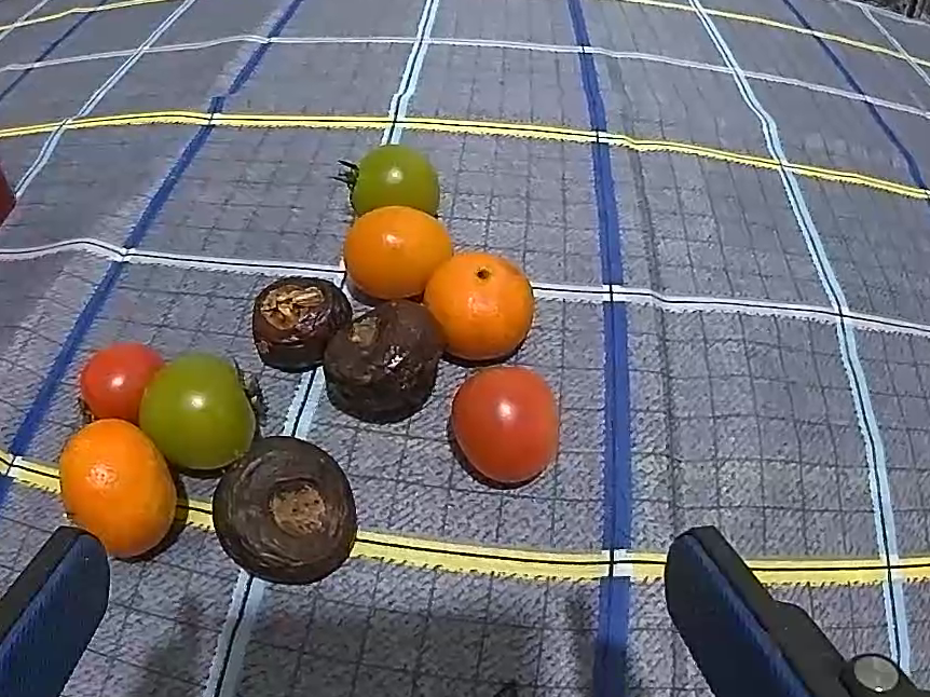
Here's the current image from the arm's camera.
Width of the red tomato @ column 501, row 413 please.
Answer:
Approx. 3.1 cm
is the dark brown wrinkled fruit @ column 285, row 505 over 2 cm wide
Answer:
Yes
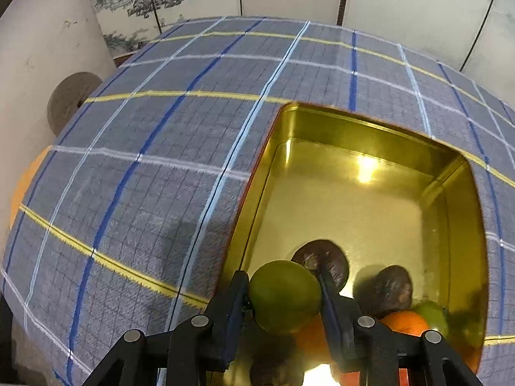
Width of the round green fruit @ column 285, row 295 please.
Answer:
Approx. 3.1 cm
